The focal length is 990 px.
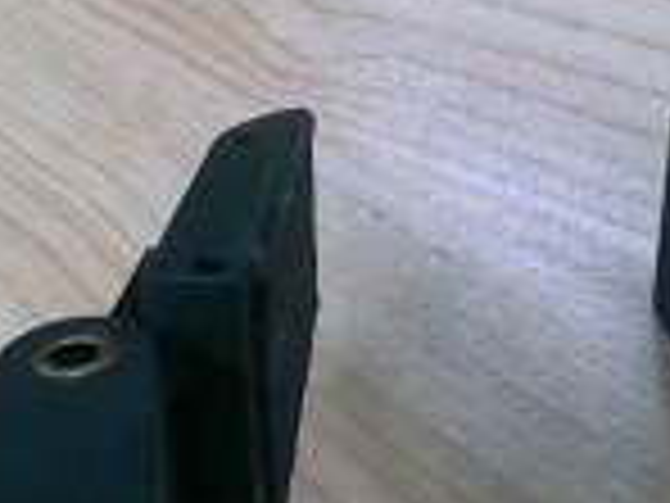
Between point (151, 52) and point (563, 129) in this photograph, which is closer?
point (563, 129)

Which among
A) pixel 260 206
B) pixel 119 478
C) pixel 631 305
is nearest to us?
pixel 119 478

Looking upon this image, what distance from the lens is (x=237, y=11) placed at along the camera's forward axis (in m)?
0.145

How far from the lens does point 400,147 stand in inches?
5.06

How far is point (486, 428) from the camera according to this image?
0.110m

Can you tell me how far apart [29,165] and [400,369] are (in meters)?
0.062

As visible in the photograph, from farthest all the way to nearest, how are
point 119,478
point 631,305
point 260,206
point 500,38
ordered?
1. point 500,38
2. point 631,305
3. point 260,206
4. point 119,478

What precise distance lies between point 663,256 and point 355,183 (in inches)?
1.57

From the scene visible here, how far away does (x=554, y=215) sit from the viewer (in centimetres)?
11.9

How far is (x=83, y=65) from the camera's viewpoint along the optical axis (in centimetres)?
14.7

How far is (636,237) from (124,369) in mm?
69

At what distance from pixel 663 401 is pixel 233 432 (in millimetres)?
54

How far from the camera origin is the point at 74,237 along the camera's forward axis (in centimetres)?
13.3

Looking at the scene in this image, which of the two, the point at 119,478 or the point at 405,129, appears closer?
the point at 119,478

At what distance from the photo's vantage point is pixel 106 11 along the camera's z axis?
151mm

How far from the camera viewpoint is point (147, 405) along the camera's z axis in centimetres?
6.5

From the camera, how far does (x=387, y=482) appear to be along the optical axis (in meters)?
0.110

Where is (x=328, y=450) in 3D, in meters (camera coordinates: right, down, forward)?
(0.000, 0.022, 0.113)

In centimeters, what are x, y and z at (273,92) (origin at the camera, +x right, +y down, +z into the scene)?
(-0.8, -2.2, 13.7)

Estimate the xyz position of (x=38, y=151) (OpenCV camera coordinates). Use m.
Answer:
(-0.041, -0.014, 0.141)

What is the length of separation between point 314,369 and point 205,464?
0.042m

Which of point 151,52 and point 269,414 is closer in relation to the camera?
point 269,414
